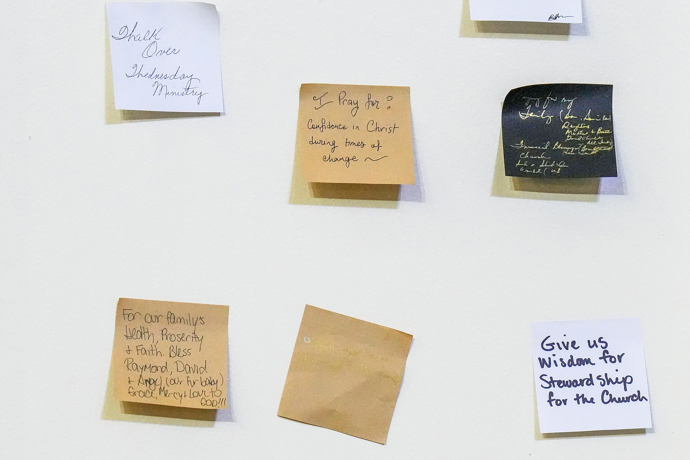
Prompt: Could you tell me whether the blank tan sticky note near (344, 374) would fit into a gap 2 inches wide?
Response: no

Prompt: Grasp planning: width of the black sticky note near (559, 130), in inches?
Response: 2.8 inches

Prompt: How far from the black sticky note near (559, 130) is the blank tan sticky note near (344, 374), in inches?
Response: 8.5 inches

